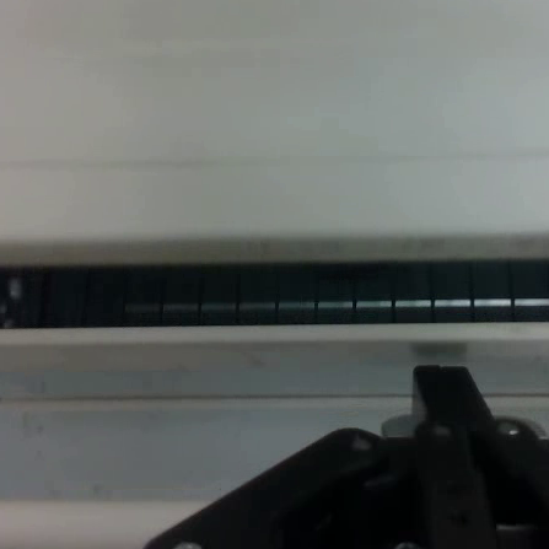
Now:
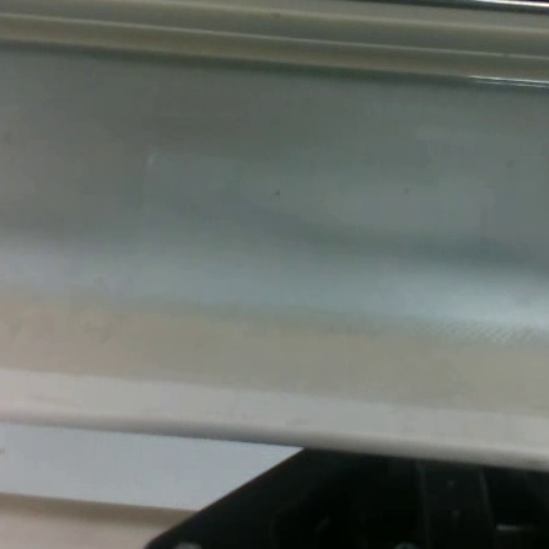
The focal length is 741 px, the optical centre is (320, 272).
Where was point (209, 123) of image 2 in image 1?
[259, 452]
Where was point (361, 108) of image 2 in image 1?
[377, 426]
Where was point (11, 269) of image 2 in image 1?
out of view
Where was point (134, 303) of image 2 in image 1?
out of view
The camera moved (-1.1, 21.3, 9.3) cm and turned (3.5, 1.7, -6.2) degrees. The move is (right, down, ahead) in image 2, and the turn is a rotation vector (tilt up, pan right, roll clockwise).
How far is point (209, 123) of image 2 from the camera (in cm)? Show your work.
In image 1: (259, 452)
Lens distortion: small
Corrected for the turn = (259, 452) rotated by (-3.5, -1.7, 6.2) degrees = (214, 492)
Shift in y = 492 - 123 = 369 px
Pixels from centre = 492 - 272 = 220 px
Depth = (focal length × move down - pixels from centre × move ahead) / shift = (741 × 21.3 - 220 × 9.3) / 369 = (15783.3 - 2046) / 369 = 13737.3 / 369 = 37.2 cm
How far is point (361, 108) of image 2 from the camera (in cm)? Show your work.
In image 1: (377, 426)
Lens distortion: small
Corrected for the turn = (377, 426) rotated by (-3.5, -1.7, 6.2) degrees = (336, 478)
Shift in y = 478 - 108 = 370 px
Pixels from centre = 478 - 272 = 206 px
Depth = (focal length × move down - pixels from centre × move ahead) / shift = (741 × 21.3 - 206 × 9.3) / 370 = (15783.3 - 1915.8) / 370 = 13867.5 / 370 = 37.5 cm
